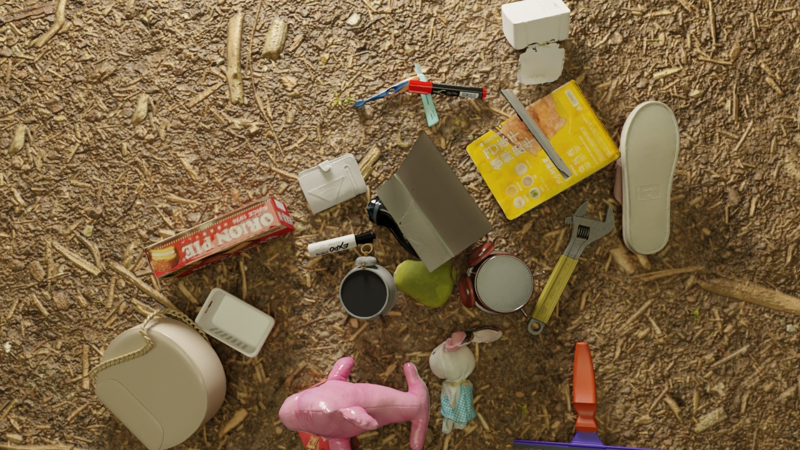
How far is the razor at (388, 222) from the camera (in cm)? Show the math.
Edge pixels: (374, 197), (417, 258)
True span across the view ≈ 13.6 cm
Span in the image = √((417 - 374)² + (258 - 197)²) = 75 px
Focal length ≈ 570 px
Depth = focal length × true span / span in the image = 570 × 13.6 / 75 = 103.4 cm
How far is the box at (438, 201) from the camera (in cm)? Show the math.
Edge pixels: (402, 161), (478, 241)
True span across the view ≈ 17.0 cm
Span in the image = √((478 - 402)² + (241 - 161)²) = 110 px
Depth = focal length × true span / span in the image = 570 × 17.0 / 110 = 88.1 cm
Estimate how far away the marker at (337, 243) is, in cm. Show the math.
Edge pixels: (307, 251), (375, 236)
True span across the view ≈ 12.8 cm
Span in the image = √((375 - 307)² + (251 - 236)²) = 70 px
Depth = focal length × true span / span in the image = 570 × 12.8 / 70 = 104.2 cm
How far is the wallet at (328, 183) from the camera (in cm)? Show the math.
Edge pixels: (303, 194), (360, 170)
True span across the view ≈ 11.4 cm
Span in the image = √((360 - 303)² + (194 - 170)²) = 62 px
Depth = focal length × true span / span in the image = 570 × 11.4 / 62 = 104.8 cm
